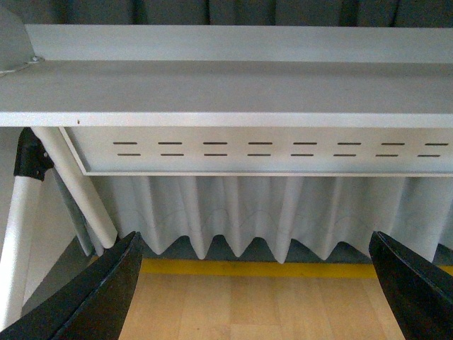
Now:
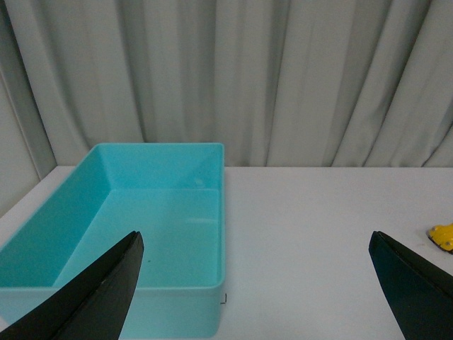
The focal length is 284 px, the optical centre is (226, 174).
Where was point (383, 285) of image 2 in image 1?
on the gripper
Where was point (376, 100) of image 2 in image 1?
hidden
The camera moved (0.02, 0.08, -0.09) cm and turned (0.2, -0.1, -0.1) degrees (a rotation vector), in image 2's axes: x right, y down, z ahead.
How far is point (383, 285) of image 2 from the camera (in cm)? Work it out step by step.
Same point in image 1: it moves with the camera, so can't triangulate
Depth by eye ≈ 9.3 cm
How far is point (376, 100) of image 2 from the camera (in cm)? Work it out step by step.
Same point in image 1: hidden, so can't triangulate
Depth by eye ≈ 57.6 cm
